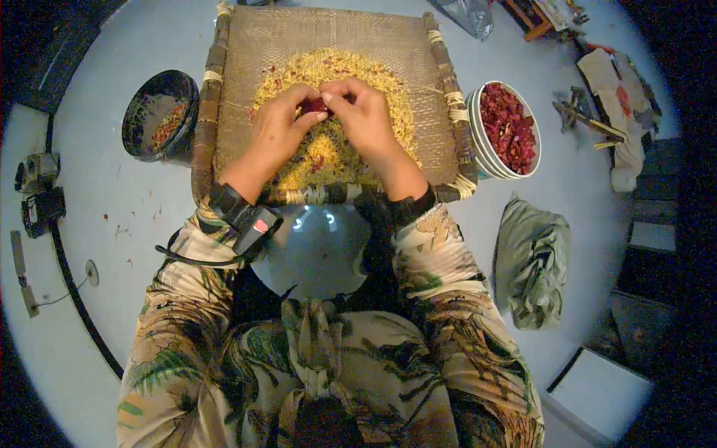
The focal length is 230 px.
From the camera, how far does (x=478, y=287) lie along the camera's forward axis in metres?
0.252

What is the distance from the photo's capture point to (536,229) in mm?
675

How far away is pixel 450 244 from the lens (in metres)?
0.272

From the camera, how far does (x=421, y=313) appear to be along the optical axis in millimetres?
255

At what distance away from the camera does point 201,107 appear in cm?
38.2

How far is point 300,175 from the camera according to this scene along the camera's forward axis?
18.24 inches

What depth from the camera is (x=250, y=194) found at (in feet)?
0.859

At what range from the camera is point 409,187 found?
0.266m

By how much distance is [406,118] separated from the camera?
49.1 cm
